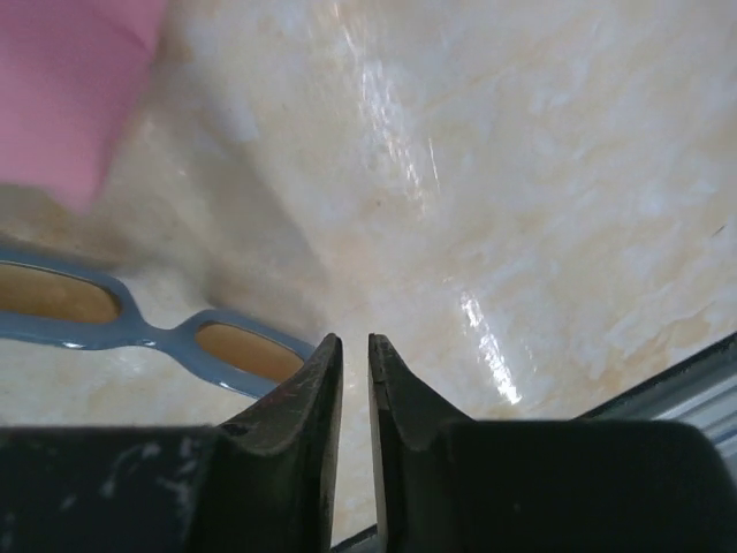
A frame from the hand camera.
**So how far away from us is the surface at (x=411, y=177) in this picture? No need to be exact.**
18 cm

**How far is the surface at (x=501, y=103) from where the picture was taken? No need to be exact.**
17 cm

**Distance of the surface at (x=697, y=312) relative to the surface at (x=70, y=232)? No need to be exact.**
31 cm

**I'd like the distance from the camera to the surface at (x=70, y=232). No need to be exact.**
16 cm

**Less than 40 cm from the camera: is that where the surface at (x=572, y=20) is? Return a boolean.**
true

**How far are the surface at (x=227, y=25) and the surface at (x=572, y=20) from each other? No need to be exact.**
12 cm

**camera to the surface at (x=697, y=312) distance pls
No need to be exact.**
26 cm

**Camera distance of the surface at (x=357, y=63)? No need to be exact.**
15 cm

